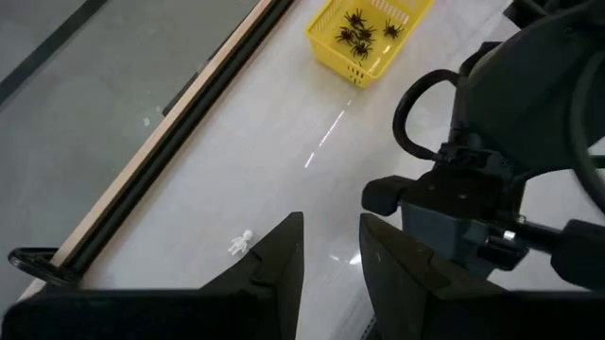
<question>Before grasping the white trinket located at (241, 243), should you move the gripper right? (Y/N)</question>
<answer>N</answer>
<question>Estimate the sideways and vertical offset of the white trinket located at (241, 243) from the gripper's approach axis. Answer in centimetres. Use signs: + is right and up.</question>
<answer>[-8.9, -15.1]</answer>
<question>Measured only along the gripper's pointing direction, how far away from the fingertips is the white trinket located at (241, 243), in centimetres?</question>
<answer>22.4</answer>
